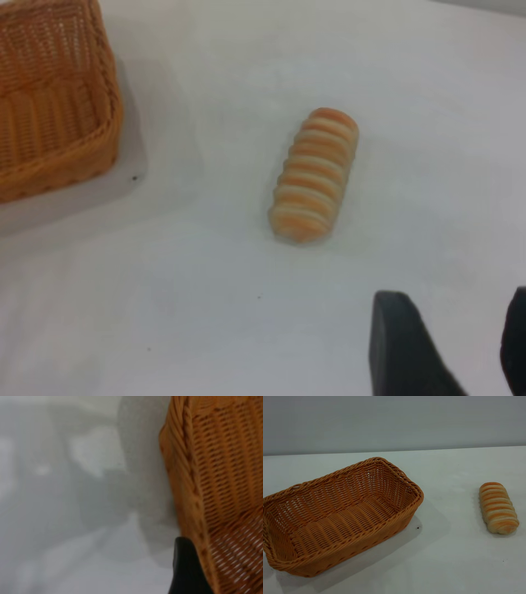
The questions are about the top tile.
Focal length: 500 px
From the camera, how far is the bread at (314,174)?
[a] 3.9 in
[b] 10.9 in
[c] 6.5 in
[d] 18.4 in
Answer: d
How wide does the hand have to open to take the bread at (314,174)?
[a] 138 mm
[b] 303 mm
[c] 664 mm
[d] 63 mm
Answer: d
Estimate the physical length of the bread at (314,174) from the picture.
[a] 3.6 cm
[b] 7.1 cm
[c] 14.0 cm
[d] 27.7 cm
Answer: c
